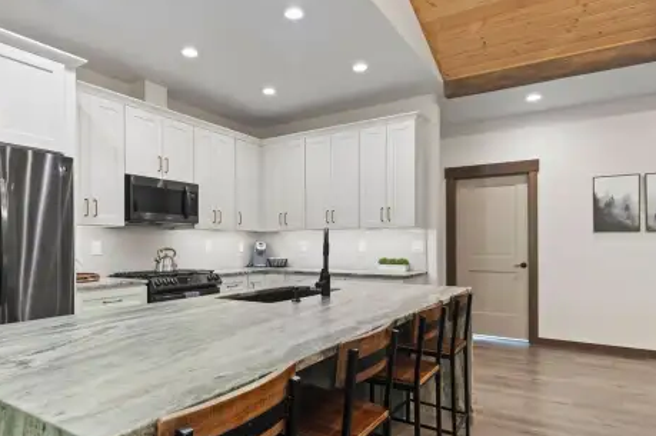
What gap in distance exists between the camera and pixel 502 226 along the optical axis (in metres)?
5.92

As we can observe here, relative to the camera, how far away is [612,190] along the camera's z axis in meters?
5.25

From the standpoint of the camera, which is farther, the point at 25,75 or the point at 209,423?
the point at 25,75

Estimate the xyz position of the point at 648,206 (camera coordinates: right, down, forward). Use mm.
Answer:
(3470, -111, 5084)

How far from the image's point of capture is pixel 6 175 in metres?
2.67

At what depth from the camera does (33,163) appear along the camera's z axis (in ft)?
9.27

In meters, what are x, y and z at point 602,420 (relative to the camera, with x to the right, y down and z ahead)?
(1.92, 1.43, 3.18)

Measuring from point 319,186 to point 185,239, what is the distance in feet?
5.53

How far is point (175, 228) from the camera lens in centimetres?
481

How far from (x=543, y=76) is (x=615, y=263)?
90.5 inches

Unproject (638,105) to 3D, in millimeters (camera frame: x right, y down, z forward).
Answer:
(3389, -1224, 5183)

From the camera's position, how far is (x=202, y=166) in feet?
16.2

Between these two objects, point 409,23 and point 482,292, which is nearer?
point 409,23

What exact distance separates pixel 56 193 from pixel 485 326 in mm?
5155

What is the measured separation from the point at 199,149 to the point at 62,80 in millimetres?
1799

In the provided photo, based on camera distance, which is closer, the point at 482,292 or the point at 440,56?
the point at 440,56

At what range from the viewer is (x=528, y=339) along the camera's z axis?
18.5 feet

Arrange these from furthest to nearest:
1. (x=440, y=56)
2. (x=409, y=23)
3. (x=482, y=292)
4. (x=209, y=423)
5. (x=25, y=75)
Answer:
1. (x=482, y=292)
2. (x=440, y=56)
3. (x=409, y=23)
4. (x=25, y=75)
5. (x=209, y=423)

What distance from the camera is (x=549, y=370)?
4432 millimetres

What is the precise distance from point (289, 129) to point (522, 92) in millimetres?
2844

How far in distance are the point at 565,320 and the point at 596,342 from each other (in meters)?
0.38

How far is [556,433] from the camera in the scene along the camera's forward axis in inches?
116

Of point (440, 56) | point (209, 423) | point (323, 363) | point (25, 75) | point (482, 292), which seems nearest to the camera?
point (209, 423)
